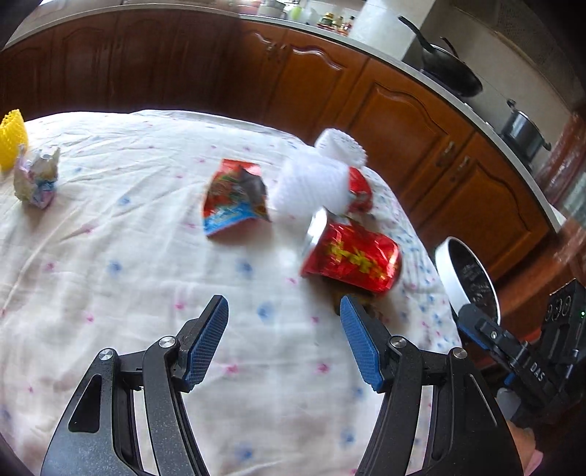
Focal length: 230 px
Q1. Which has more distance from the camera: point (122, 188) or point (366, 226)?
A. point (122, 188) B. point (366, 226)
A1. B

Q2. At what distance from the camera does point (348, 245) appear?
A. 4.8 cm B. 9.2 cm C. 17.9 cm D. 2.5 cm
A2. C

Q3. I want to know how far point (207, 170) is from the camera.
A. 13.0 cm B. 24.4 cm
A3. B

Q4. Report the depth value at point (409, 198).
A. 33.7 cm B. 71.8 cm C. 49.2 cm D. 104.8 cm
A4. B

Q5. How far does point (337, 402) lie from the point of view of this shot?
A. 4.7 cm B. 8.0 cm C. 13.6 cm D. 2.8 cm
A5. C

